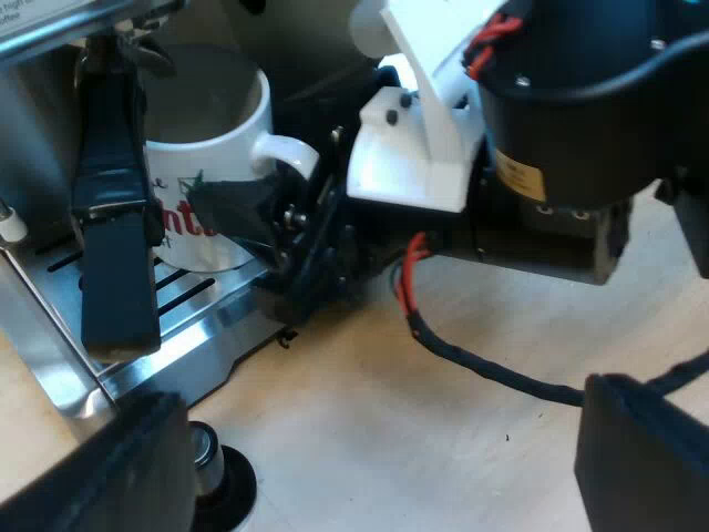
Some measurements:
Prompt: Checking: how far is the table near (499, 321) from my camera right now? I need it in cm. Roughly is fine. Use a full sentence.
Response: From the viewpoint of this photo, the table near (499, 321) is 44 cm away.

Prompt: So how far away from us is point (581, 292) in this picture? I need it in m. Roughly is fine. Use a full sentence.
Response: In camera coordinates, point (581, 292) has a depth of 0.46 m.

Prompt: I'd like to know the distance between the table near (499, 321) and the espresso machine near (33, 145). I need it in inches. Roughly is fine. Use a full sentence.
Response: The Euclidean distance from the table near (499, 321) to the espresso machine near (33, 145) measures 11 in.

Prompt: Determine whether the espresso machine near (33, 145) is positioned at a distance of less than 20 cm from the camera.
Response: No

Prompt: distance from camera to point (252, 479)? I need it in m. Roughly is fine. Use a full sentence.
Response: Point (252, 479) appears at a camera distance of 0.36 m.

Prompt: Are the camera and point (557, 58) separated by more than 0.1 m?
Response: Yes

